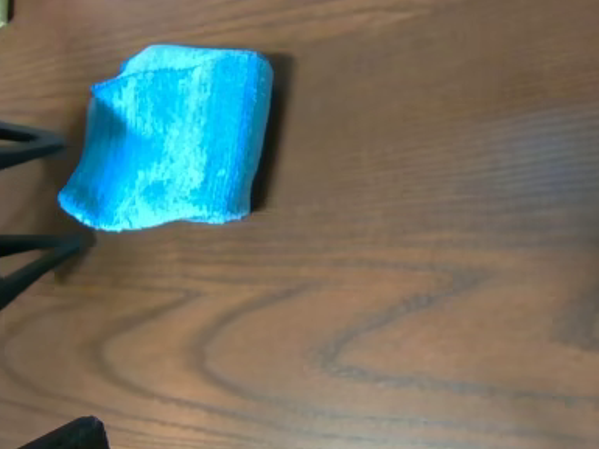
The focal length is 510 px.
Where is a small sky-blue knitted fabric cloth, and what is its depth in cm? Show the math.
Position in the image: (164, 171)
Edge pixels: (151, 225), (181, 47)
Apparent span = sqrt((181 - 151)^2 + (225 - 47)^2) = 181 px
True span ≈ 12.7 cm
Distance from the camera = focal length * true span / apparent span = 510 * 12.7 / 181 = 35.8 cm
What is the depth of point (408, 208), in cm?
30.3
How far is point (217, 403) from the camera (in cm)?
32.4
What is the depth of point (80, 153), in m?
0.436
